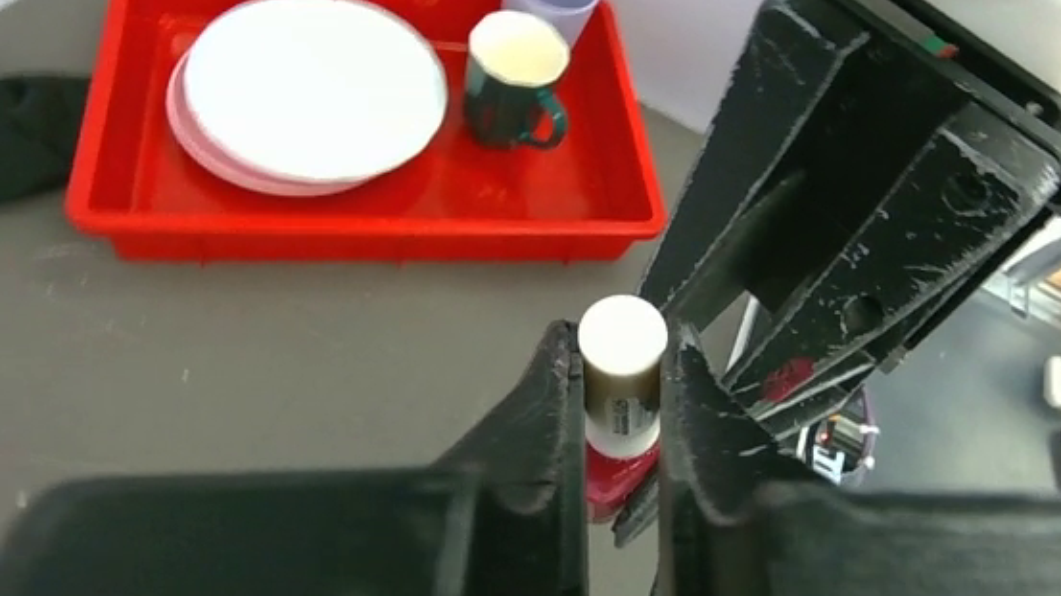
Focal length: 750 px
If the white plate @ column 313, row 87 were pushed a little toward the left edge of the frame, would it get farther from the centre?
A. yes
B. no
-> A
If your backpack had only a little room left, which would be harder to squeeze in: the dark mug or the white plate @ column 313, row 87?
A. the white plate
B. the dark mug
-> A
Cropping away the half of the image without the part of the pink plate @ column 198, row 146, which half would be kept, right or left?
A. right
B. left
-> B
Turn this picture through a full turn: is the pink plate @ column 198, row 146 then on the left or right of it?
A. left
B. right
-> A
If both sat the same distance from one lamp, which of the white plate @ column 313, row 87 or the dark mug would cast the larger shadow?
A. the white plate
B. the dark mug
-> A
